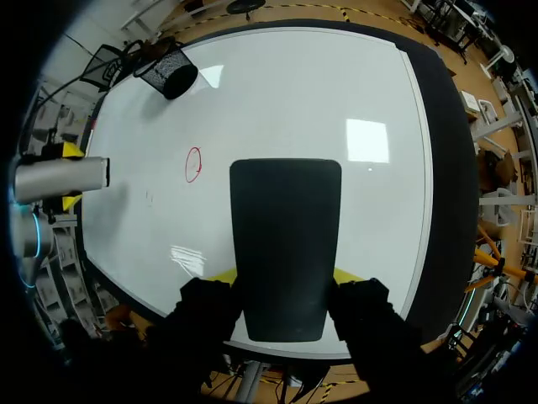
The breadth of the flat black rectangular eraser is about 1.9 inches.
